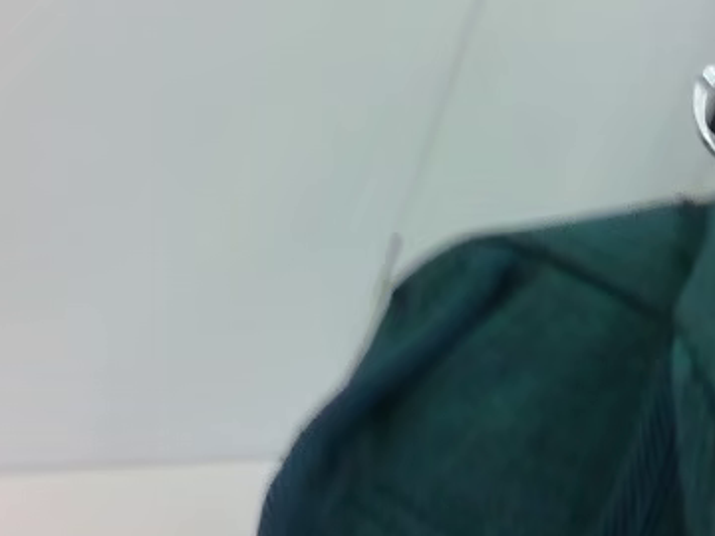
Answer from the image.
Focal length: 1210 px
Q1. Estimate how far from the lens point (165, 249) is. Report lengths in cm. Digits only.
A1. 57.4

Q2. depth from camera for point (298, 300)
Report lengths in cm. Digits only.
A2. 66.5

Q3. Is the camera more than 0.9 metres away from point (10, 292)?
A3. No.

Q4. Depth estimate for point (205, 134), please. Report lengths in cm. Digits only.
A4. 56.7

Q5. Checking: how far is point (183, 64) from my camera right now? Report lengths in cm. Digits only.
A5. 54.1

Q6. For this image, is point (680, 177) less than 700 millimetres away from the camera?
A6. No.

